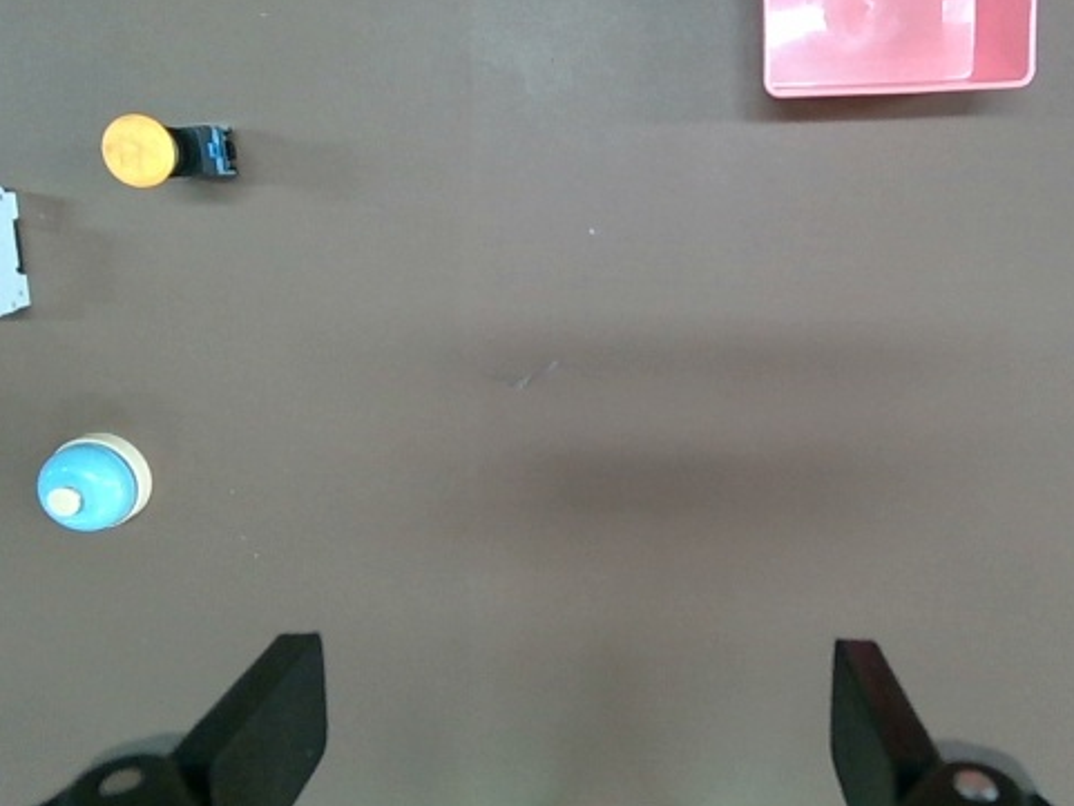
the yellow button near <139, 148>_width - 4.0 cm.
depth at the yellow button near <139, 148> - 46.3 cm.
